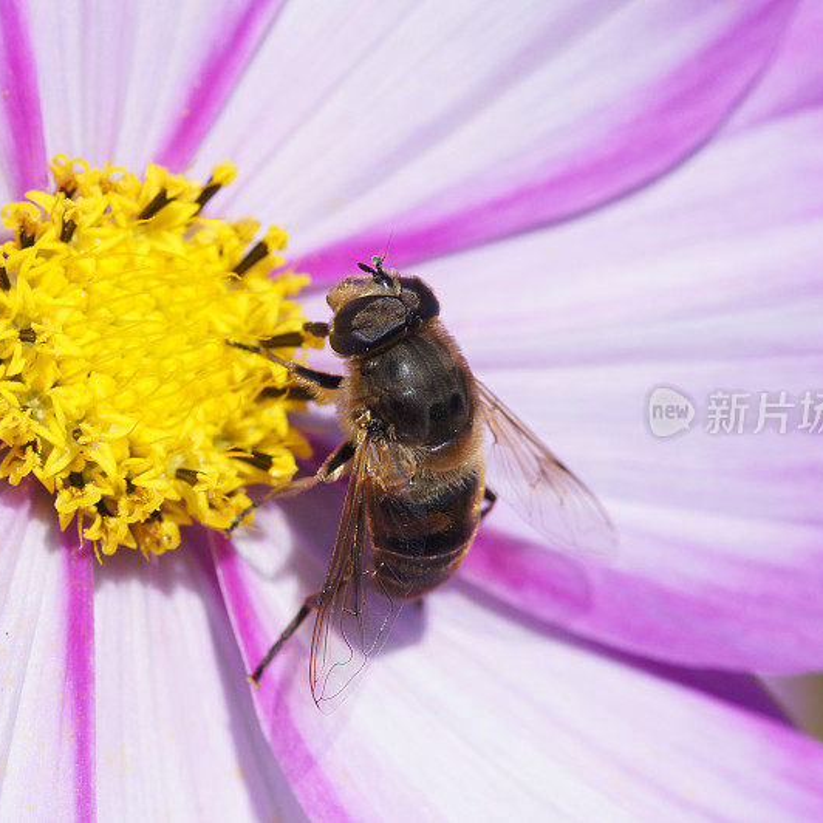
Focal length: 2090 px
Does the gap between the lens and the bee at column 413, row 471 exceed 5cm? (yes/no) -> yes
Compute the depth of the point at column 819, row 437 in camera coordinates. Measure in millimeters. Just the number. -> 88
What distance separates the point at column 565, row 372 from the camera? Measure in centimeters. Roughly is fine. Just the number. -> 9
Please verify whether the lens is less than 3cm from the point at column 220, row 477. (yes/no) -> no
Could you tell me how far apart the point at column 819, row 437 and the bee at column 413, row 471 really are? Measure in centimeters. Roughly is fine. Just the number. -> 2
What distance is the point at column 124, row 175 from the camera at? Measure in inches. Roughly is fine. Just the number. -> 3
